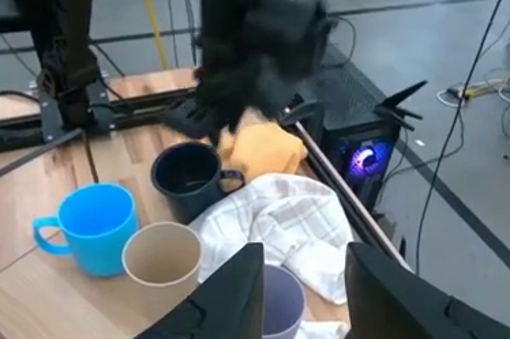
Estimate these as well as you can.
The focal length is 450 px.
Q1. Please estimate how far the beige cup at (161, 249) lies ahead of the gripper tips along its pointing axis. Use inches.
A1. 13.7 inches

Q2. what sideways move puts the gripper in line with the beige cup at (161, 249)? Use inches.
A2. left by 5.2 inches

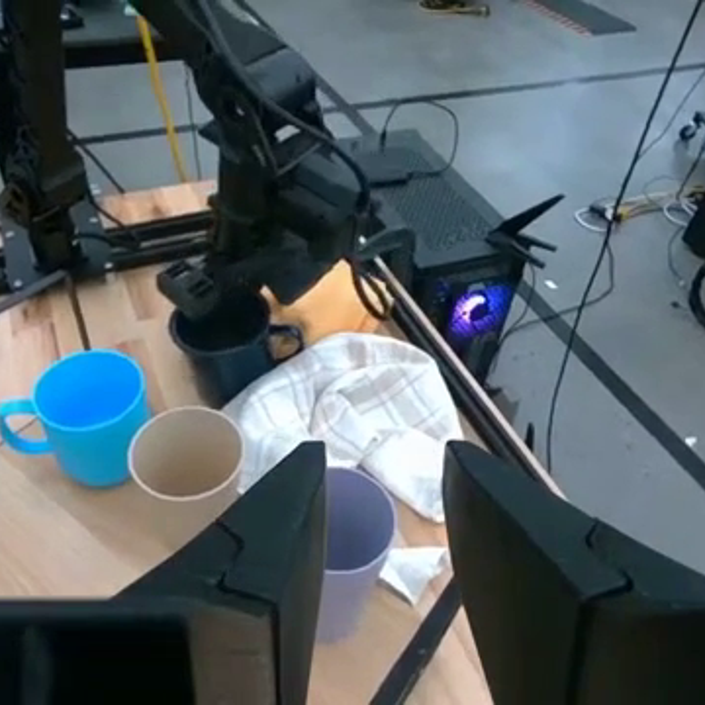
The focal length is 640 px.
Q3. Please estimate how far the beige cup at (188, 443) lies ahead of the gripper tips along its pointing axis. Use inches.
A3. 13.5 inches

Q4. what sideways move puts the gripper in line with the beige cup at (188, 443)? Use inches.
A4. left by 4.8 inches

